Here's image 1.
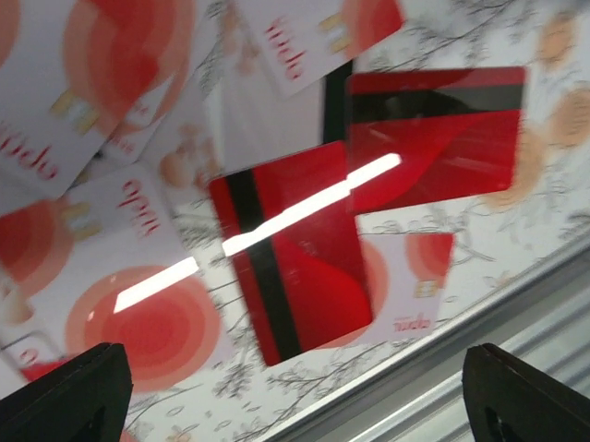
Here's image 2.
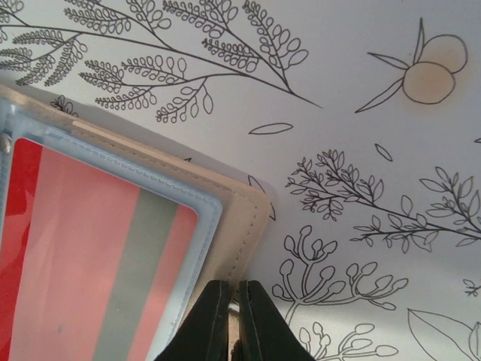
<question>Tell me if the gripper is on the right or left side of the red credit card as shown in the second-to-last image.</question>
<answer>left</answer>
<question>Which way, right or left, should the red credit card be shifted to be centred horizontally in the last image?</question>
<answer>right</answer>
